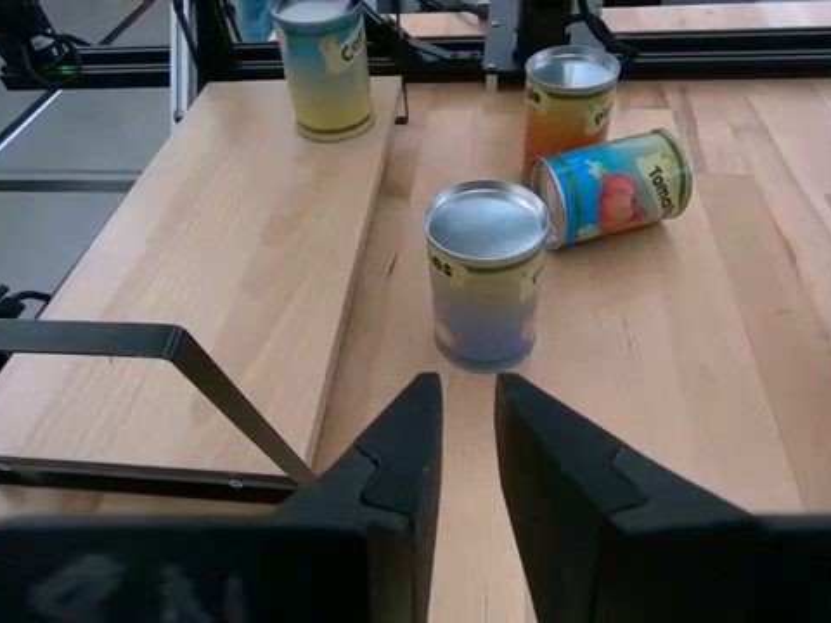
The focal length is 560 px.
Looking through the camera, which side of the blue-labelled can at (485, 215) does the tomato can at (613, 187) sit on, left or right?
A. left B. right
B
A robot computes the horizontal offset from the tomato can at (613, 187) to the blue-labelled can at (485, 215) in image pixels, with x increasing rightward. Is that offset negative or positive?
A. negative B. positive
A
